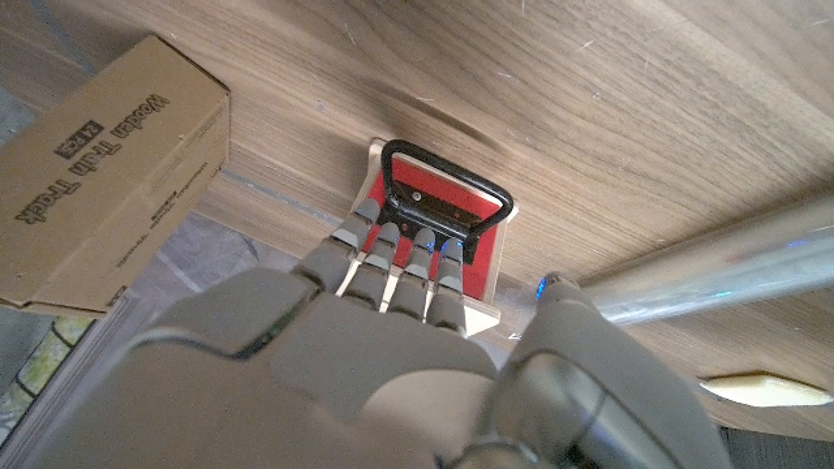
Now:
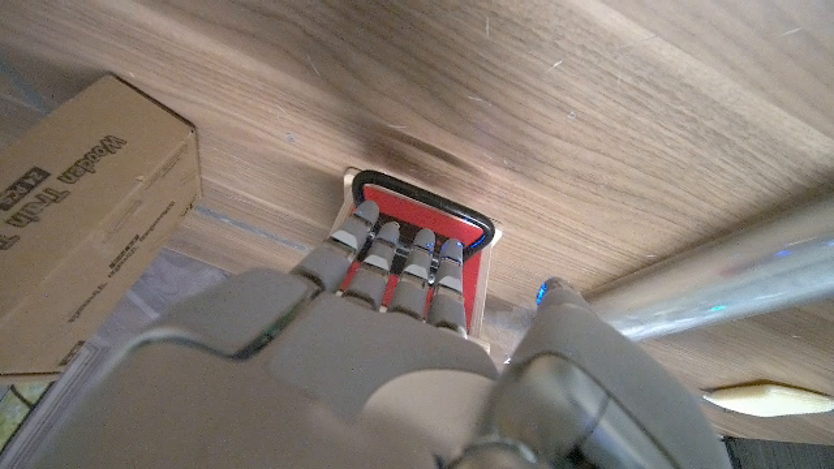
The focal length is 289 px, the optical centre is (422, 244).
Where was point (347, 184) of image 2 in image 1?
[372, 154]
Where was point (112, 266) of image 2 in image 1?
[153, 218]
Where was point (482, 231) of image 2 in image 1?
[501, 205]
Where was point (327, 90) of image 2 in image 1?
[361, 60]
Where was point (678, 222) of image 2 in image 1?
[691, 207]
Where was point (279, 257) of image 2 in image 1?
[297, 224]
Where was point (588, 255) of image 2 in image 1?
[600, 237]
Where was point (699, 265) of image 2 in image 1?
[707, 250]
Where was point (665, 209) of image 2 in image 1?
[679, 194]
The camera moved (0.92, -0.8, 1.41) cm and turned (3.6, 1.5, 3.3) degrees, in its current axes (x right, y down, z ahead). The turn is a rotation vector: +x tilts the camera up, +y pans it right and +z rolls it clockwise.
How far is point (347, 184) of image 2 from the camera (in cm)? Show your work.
Match in image 1: (372, 154)
Lens distortion: small
Without the rotation = (372, 154) rotated by (-3.6, -1.5, -3.3) degrees = (361, 176)
Disparity in x = 361 - 347 = 14 px
Pixels from centre = 361 - 422 = -61 px
Depth = (focal length × move right - pixels from centre × move ahead) / disparity = (289 × 0.92 - (-61) × 1.41) / 14 = (265.88 - (-86.01)) / 14 = 351.89 / 14 = 25.1 cm
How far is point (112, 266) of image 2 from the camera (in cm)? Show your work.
Match in image 1: (153, 218)
Lens distortion: small
Without the rotation = (153, 218) rotated by (-3.6, -1.5, -3.3) degrees = (139, 252)
Disparity in x = 139 - 112 = 27 px
Pixels from centre = 139 - 422 = -283 px
Depth = (focal length × move right - pixels from centre × move ahead) / disparity = (289 × 0.92 - (-283) × 1.41) / 27 = (265.88 - (-399.03)) / 27 = 664.91 / 27 = 24.6 cm
